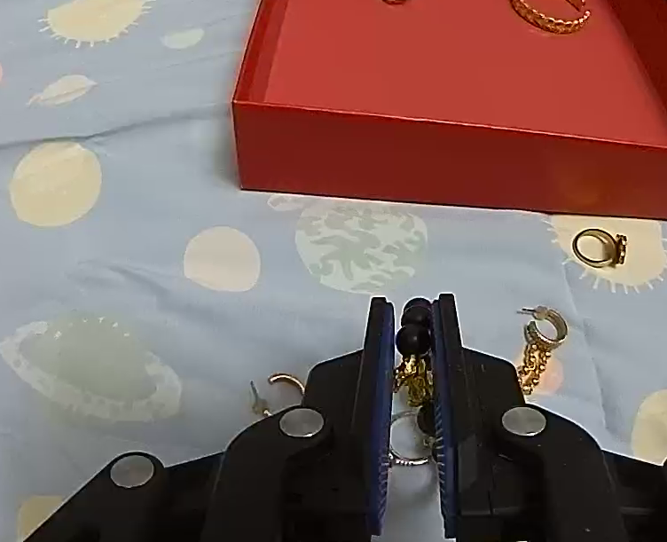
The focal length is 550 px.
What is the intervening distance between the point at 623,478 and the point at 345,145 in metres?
0.158

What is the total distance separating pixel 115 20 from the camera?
10.90 inches

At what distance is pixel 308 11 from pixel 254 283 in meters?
0.179

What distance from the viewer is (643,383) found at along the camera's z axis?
0.633 ft

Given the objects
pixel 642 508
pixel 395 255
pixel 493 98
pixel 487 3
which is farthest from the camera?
pixel 487 3

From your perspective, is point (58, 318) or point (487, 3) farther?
point (487, 3)

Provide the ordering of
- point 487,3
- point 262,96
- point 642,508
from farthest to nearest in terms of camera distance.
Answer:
point 487,3
point 262,96
point 642,508

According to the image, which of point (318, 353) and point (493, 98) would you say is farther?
point (493, 98)

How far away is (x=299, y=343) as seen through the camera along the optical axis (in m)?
0.195

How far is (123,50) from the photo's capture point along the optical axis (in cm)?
26.5

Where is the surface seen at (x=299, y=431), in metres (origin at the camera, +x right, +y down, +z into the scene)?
(-0.006, 0.024, 0.080)

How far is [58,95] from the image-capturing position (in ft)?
0.803

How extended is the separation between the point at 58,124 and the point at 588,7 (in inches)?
13.85

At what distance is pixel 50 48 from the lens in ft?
0.862

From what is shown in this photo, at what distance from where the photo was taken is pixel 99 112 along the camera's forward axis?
24.1 cm

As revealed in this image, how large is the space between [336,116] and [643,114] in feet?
0.663

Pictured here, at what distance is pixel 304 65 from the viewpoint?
10.64 inches

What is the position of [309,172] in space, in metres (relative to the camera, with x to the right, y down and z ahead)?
(-0.010, -0.038, 0.214)

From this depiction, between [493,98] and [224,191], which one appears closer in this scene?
[224,191]

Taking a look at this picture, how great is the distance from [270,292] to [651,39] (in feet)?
0.935

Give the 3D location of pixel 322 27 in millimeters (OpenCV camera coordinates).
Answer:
(-9, -136, 289)

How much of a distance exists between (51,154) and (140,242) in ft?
0.227

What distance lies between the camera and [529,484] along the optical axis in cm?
7.1
